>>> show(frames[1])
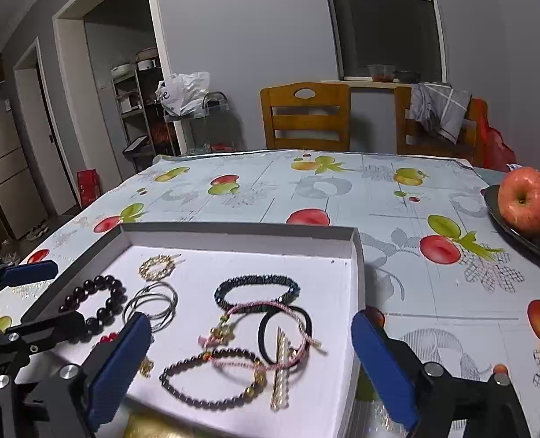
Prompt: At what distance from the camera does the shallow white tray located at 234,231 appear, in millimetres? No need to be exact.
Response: 280 mm

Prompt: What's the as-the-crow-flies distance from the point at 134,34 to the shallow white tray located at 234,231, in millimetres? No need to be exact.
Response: 3040 mm

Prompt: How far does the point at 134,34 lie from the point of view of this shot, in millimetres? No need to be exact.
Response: 2113 mm

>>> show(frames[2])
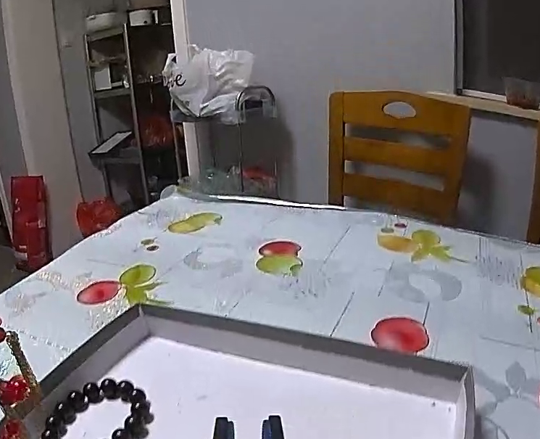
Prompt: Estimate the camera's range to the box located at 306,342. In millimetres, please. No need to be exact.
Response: 337 mm

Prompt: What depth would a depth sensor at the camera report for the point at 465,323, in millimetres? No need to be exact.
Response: 405 mm

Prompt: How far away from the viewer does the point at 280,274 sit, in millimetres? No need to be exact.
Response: 510 mm

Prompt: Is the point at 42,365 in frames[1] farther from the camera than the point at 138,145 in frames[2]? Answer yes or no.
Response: no

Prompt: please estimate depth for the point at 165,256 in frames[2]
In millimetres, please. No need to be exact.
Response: 569 mm

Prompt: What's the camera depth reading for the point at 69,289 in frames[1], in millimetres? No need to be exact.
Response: 236 mm

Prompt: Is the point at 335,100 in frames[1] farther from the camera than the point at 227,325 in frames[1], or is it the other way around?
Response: the point at 335,100 in frames[1]

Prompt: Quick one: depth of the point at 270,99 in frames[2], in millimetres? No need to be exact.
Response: 1377 mm

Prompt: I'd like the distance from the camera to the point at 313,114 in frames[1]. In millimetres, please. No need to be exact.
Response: 1178 mm

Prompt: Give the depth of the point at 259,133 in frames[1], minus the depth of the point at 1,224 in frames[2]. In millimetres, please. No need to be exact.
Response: -1736 mm

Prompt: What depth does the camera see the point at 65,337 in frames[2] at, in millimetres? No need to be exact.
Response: 404 mm

